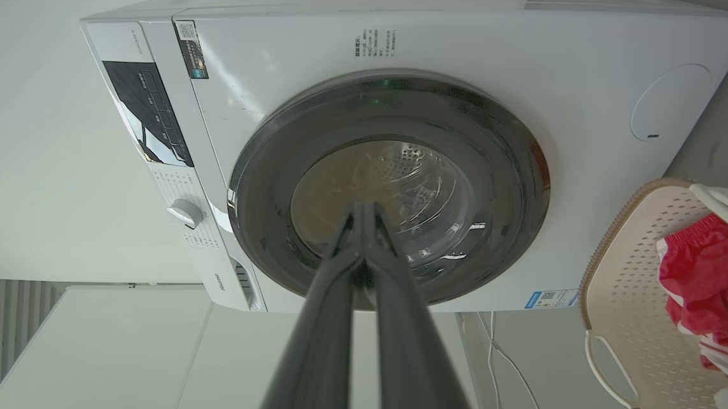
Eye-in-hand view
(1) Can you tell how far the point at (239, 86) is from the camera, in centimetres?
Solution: About 38.7 cm.
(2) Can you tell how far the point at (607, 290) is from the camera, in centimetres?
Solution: About 52.5 cm.
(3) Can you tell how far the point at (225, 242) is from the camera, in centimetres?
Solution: About 57.8 cm.
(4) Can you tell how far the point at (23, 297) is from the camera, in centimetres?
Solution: About 148.8 cm.
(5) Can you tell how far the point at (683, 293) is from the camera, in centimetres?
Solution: About 37.9 cm.
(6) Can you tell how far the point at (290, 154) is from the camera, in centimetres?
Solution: About 41.8 cm.
